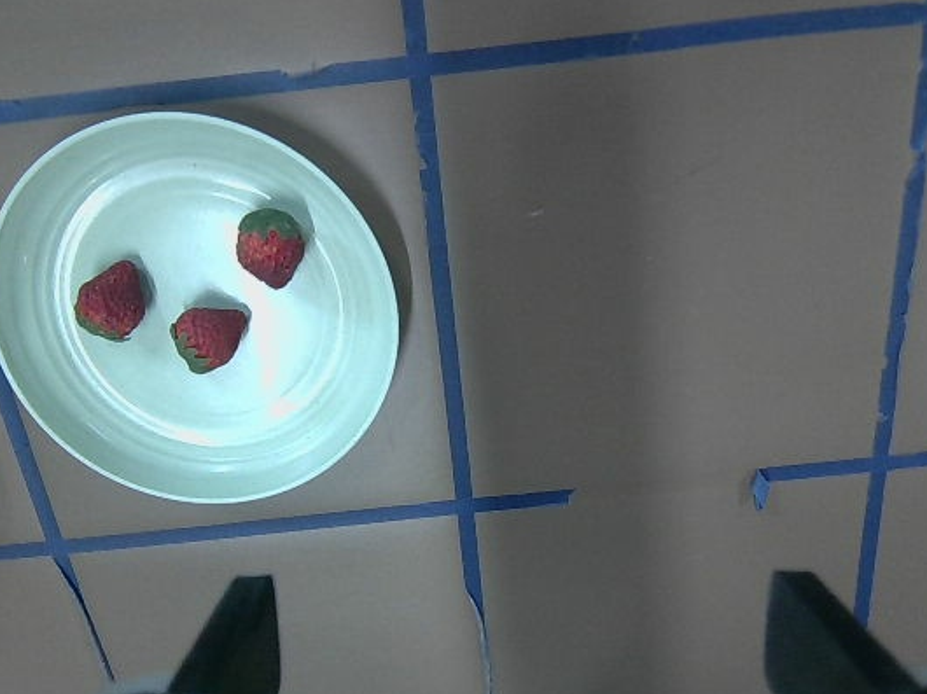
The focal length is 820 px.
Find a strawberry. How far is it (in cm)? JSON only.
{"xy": [270, 240], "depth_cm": 37.5}
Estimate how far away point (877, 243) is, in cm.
41.5
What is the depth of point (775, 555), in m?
0.490
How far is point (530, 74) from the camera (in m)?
0.379
